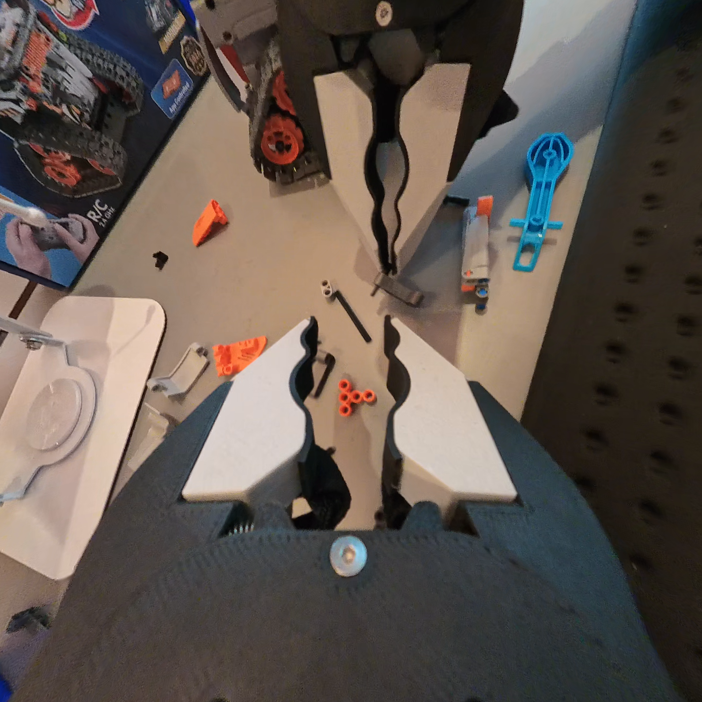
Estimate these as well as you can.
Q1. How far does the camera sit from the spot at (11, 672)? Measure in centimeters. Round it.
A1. 21 centimeters.

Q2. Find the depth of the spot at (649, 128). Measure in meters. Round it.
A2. 0.17 meters.

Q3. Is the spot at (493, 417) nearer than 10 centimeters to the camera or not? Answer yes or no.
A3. Yes.

